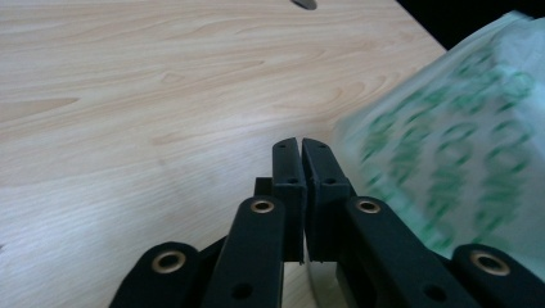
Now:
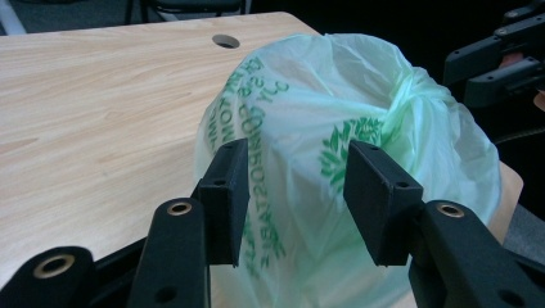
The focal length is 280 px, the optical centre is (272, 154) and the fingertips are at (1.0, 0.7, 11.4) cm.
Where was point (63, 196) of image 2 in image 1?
[110, 188]
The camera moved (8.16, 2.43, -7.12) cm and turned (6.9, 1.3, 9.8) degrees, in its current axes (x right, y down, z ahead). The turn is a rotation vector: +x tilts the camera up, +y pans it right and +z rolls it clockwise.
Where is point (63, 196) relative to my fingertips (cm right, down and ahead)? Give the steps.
In image 1: (110, 188)
Lens distortion: small
Without the rotation = (110, 188) rotated by (-6.9, -1.3, -9.8) degrees = (108, 253)
Shift in y = 253 − 196 = 57 px
Pixels from centre = 253 − 154 = 99 px
Depth = (focal length × move down − pixels from centre × move ahead) / shift = (280 × 2.43 − 99 × (-7.12)) / 57 = (680.4 − (-704.88)) / 57 = 1385.28 / 57 = 24.3 cm
Right of the camera ≈ -18.4 cm
Down from the camera ≈ 3.7 cm
Offset = (right, down, depth) − fingertips = (-18.4, 3.7, 24.3) − (1.0, 0.7, 11.4) = (-19.4, 3.0, 12.9) cm
Would the fingertips close on that exact spot? no
